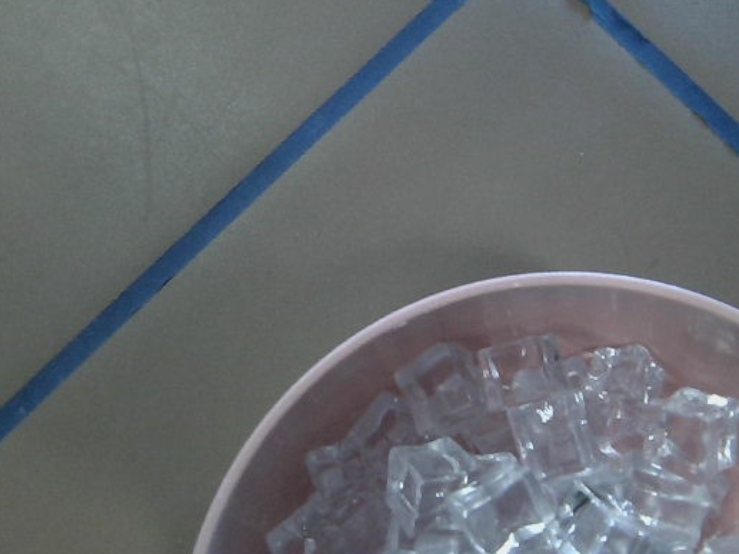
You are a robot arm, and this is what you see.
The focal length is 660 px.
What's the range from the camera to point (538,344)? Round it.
8 inches
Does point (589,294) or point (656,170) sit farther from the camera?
point (656,170)
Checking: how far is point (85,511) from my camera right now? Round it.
11 inches
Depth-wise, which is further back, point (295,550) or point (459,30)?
point (459,30)
